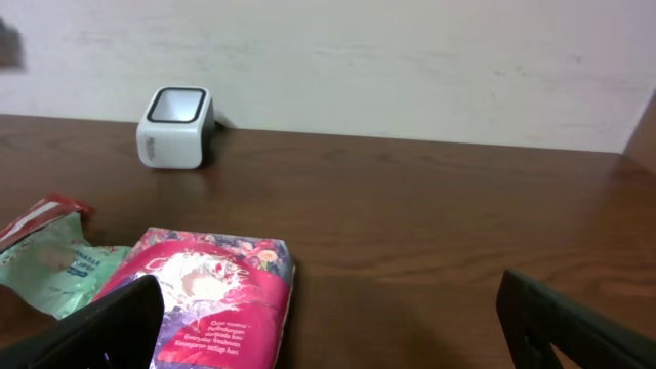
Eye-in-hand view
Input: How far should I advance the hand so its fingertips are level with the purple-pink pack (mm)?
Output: 110 mm
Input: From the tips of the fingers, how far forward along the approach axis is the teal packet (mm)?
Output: 133 mm
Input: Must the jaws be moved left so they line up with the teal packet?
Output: yes
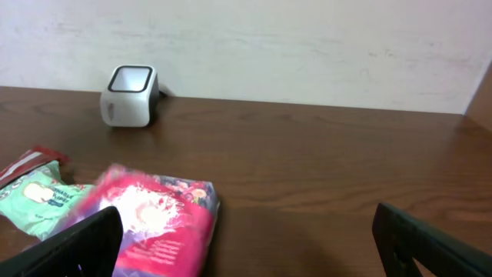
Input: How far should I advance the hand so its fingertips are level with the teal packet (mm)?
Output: 136 mm
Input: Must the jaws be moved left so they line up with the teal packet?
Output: yes
